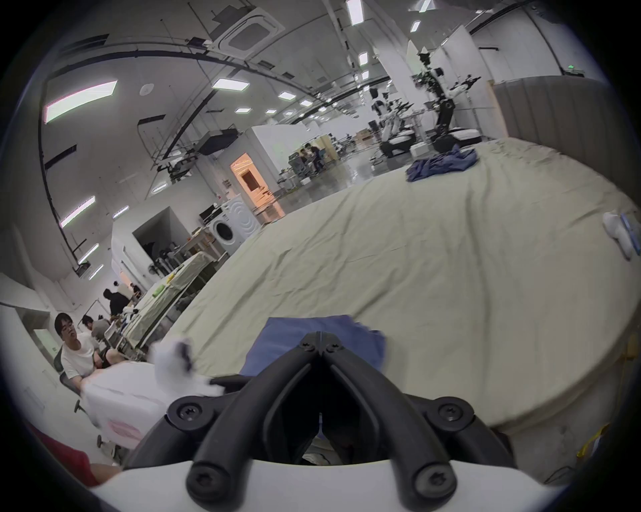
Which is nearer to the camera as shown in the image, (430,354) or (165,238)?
(430,354)

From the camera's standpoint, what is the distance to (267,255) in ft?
2.602

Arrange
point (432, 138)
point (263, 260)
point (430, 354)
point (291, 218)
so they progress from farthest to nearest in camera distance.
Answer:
point (432, 138) → point (291, 218) → point (263, 260) → point (430, 354)

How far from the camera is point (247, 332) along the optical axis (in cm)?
42.6

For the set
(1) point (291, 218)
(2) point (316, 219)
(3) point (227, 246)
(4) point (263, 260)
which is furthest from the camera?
(3) point (227, 246)

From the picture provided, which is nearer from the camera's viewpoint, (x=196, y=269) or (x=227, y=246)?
(x=196, y=269)

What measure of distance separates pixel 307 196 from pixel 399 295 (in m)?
4.364

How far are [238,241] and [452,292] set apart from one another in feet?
10.213

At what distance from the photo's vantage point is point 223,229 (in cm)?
285.7

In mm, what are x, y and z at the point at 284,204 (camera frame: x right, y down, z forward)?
(-1015, -1462, 5114)

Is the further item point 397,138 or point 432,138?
point 397,138

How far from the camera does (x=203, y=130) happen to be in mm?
5601

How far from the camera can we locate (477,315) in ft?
0.651

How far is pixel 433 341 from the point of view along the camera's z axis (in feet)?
0.693

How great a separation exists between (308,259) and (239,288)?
304mm

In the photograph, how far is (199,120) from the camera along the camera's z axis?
5272 millimetres

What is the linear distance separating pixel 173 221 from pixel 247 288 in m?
7.653

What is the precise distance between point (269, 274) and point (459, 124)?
4.467m

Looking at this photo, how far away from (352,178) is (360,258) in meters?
3.580

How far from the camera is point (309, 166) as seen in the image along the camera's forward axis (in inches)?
252.73

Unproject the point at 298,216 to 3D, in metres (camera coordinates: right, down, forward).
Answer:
(-0.133, -0.240, 1.107)

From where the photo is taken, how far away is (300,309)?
405 millimetres

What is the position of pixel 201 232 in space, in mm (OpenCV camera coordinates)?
(-2118, -422, 2951)
